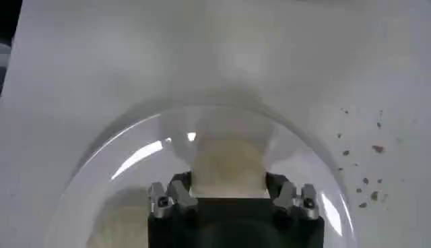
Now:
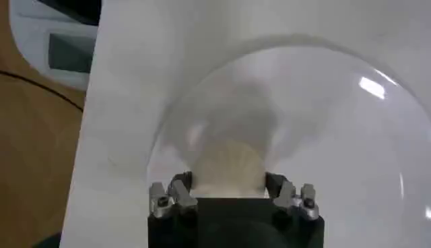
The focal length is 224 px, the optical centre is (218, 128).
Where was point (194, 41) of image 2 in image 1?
[110, 93]
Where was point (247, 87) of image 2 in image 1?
[164, 140]
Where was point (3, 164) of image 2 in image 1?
out of view
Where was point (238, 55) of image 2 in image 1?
[156, 106]
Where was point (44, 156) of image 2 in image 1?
out of view
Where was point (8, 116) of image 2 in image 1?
out of view
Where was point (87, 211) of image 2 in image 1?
out of view
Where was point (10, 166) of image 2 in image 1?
out of view
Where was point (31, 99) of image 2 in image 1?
out of view
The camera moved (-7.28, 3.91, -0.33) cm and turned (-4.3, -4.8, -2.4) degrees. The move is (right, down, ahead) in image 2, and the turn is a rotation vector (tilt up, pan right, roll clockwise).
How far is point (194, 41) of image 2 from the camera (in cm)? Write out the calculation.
In image 1: (110, 93)
Lens distortion: small
Corrected for the turn = (110, 93) rotated by (4.3, 4.8, 2.4) degrees = (133, 73)
Shift in x = 133 − 194 = -61 px
Pixels from centre = 133 − 218 = -85 px
Depth = (focal length × move right − pixels from centre × move ahead) / shift = (224 × (-7.28) − (-85) × (-0.33)) / (-61) = (-1630.72 − 28.05) / (-61) = -1658.77 / (-61) = 27.2 cm
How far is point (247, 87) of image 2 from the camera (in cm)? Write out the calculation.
In image 1: (164, 140)
Lens distortion: small
Corrected for the turn = (164, 140) rotated by (4.3, 4.8, 2.4) degrees = (183, 121)
Shift in x = 183 − 247 = -64 px
Pixels from centre = 183 − 218 = -35 px
Depth = (focal length × move right − pixels from centre × move ahead) / shift = (224 × (-7.28) − (-35) × (-0.33)) / (-64) = (-1630.72 − 11.55) / (-64) = -1642.27 / (-64) = 25.7 cm
